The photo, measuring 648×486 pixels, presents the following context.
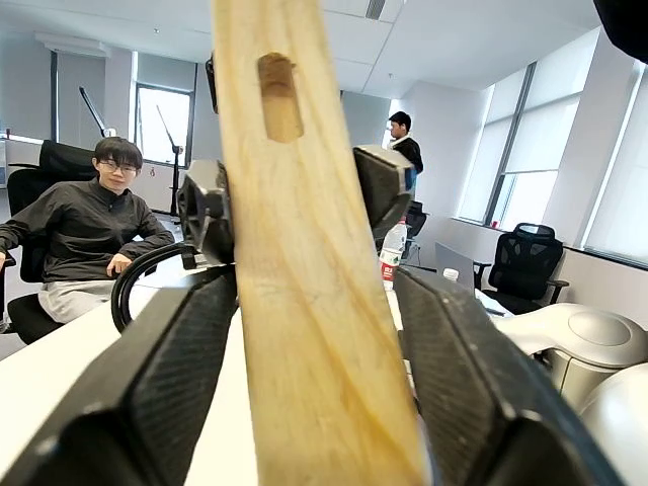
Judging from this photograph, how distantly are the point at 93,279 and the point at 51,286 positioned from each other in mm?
134

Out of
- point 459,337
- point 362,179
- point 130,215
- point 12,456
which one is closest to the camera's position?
point 459,337

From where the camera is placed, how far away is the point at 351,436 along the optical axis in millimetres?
72

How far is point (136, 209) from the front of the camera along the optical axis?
1.427 meters

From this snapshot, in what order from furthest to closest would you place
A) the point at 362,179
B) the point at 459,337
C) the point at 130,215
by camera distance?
the point at 130,215, the point at 362,179, the point at 459,337

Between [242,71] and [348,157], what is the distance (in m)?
0.044

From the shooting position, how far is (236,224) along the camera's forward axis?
89 millimetres

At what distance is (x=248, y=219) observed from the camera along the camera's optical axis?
87 millimetres

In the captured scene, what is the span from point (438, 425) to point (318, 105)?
0.093 meters

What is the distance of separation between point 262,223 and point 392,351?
0.049 m

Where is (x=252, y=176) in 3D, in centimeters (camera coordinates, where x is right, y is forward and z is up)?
(-2.1, 8.9, 2.4)

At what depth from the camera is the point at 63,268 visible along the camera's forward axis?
1.188 m

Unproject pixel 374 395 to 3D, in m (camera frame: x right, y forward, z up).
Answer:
(0.012, 0.075, -0.033)

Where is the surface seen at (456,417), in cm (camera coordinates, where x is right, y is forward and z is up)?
(2.6, 6.0, -3.1)

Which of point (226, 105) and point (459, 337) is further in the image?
point (226, 105)

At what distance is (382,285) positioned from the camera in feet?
0.275

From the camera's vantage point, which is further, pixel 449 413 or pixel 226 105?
pixel 226 105

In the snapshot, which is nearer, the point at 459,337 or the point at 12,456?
the point at 459,337

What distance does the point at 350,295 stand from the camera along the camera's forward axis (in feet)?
0.269

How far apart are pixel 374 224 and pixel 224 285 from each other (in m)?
0.054

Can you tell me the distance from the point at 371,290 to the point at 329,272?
0.040ft

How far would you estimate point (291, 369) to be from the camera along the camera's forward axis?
0.076 metres

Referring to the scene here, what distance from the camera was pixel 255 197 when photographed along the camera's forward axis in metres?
0.088
